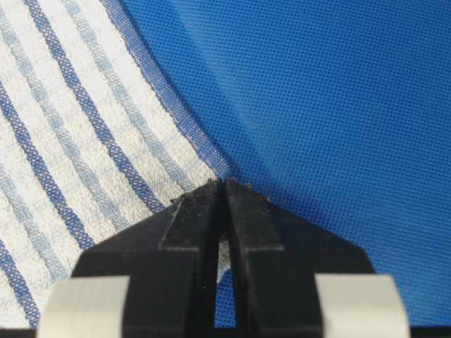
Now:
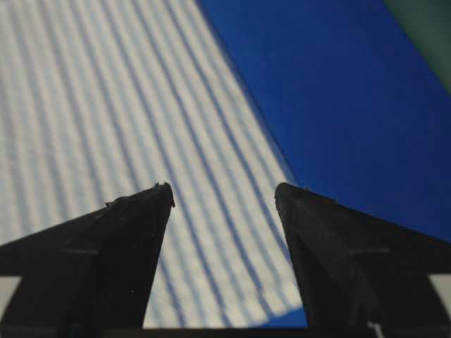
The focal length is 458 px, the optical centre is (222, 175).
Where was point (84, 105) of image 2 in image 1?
out of view
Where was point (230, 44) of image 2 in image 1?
out of view
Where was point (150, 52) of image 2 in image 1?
out of view
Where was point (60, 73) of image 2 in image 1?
out of view
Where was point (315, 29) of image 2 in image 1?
out of view
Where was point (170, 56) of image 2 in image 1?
out of view
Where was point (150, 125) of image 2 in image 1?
out of view
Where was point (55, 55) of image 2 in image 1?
out of view
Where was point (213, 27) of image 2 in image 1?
out of view
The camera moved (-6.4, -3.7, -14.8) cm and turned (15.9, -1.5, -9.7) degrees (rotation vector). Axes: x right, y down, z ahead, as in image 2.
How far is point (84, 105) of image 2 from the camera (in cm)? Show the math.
Match in image 1: out of view, so can't triangulate
Depth: about 38.6 cm
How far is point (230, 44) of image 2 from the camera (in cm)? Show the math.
Match in image 1: out of view, so can't triangulate
Depth: about 41.1 cm
